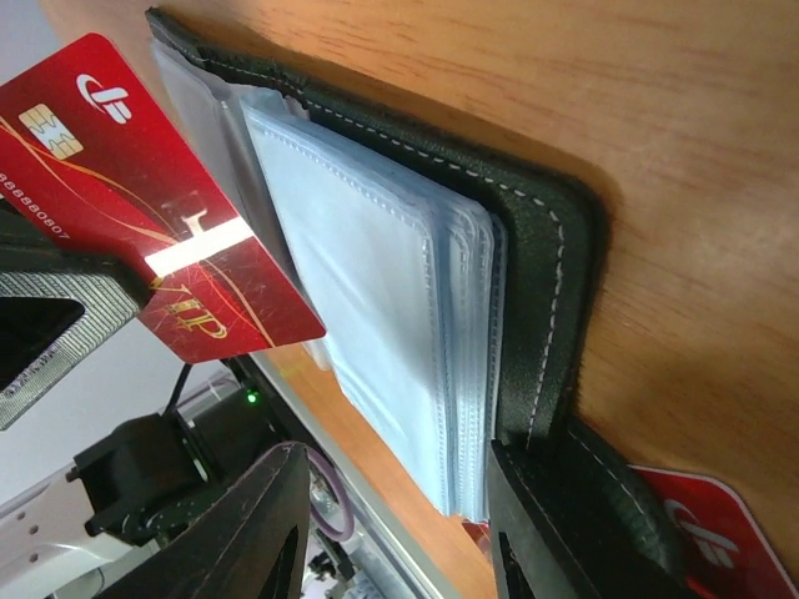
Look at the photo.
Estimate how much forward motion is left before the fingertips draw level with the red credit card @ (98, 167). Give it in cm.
~3.8cm
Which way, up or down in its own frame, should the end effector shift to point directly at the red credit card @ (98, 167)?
up
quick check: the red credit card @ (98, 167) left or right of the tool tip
left
